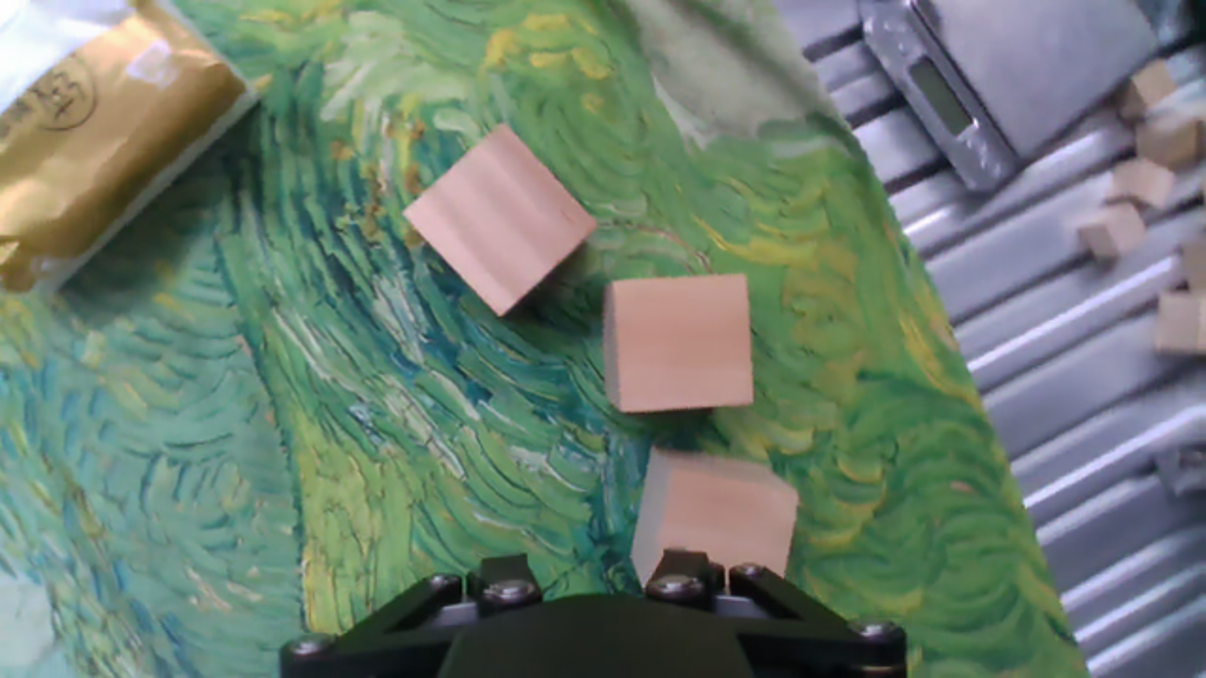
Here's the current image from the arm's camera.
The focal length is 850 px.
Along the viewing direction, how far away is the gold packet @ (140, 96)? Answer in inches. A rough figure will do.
I'd say 14in.
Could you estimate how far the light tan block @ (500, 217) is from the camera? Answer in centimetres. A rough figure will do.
36cm.
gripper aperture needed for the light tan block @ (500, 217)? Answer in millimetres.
Best guess: 59mm.
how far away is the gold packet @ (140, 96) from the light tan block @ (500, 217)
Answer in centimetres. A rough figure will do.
Best guess: 15cm.
